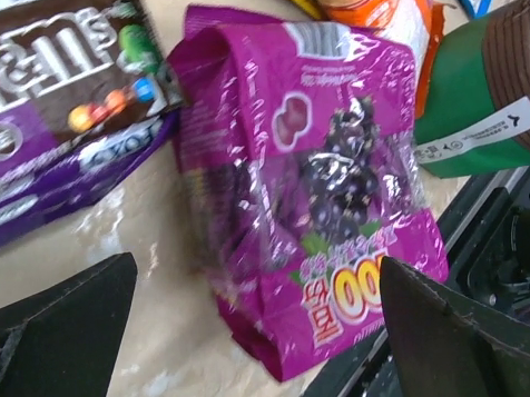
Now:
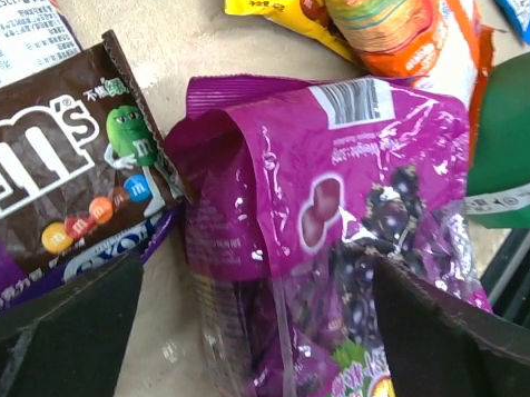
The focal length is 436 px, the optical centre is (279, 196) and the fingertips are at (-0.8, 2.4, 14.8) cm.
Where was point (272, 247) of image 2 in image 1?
[251, 139]
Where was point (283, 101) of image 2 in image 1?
[262, 28]
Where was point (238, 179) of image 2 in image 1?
[226, 82]
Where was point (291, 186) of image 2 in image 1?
[267, 92]
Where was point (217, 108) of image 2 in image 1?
[210, 27]
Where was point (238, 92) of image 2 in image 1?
[226, 20]
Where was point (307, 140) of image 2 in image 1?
[281, 61]
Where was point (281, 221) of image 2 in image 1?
[259, 120]
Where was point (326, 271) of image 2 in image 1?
[296, 174]
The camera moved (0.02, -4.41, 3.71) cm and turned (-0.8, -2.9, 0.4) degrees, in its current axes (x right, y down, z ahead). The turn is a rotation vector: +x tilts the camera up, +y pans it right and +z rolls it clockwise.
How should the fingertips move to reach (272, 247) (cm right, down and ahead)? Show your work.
Match in image 1: (251, 139)
Lens distortion: small
Corrected for the turn = (251, 139) rotated by (0.8, 2.9, -0.4) degrees = (273, 133)
Disparity in y = 133 − 247 = -114 px
Pixels from centre = 133 − 196 = -63 px
Depth = (focal length × move down − pixels from centre × move ahead) / disparity = (436 × (-4.41) − (-63) × 3.71) / (-114) = (-1922.76 − (-233.73)) / (-114) = -1689.03 / (-114) = 14.8 cm
Right of the camera = (x − centre x) × depth / focal length = (272 − 279) × 14.8 / 436 = -0.2 cm
Down from the camera = (y − centre y) × depth / focal length = (247 − 196) × 14.8 / 436 = 1.7 cm
From the fingertips = (right, down, depth) − fingertips = (-0.2, 1.7, 14.8) − (-0.8, 2.4, 14.8) = (0.6, -0.7, 0.0) cm
Would the fingertips close on that exact spot? maybe
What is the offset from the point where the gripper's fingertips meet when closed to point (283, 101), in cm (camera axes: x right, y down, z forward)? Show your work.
Match in image 1: (262, 28)
Lens distortion: small
Corrected for the turn = (262, 28) rotated by (0.8, 2.9, -0.4) degrees = (283, 21)
Disparity in y = 21 − 101 = -80 px
Pixels from centre = 21 − 196 = -175 px
Depth = (focal length × move down − pixels from centre × move ahead) / disparity = (436 × (-4.41) − (-175) × 3.71) / (-80) = (-1922.76 − (-649.25)) / (-80) = -1273.51 / (-80) = 15.9 cm
Right of the camera = (x − centre x) × depth / focal length = (283 − 279) × 15.9 / 436 = 0.1 cm
Down from the camera = (y − centre y) × depth / focal length = (101 − 196) × 15.9 / 436 = -3.5 cm
From the fingertips = (right, down, depth) − fingertips = (0.1, -3.5, 15.9) − (-0.8, 2.4, 14.8) = (0.9, -5.9, 1.1) cm
Would the fingertips close on that exact spot? no
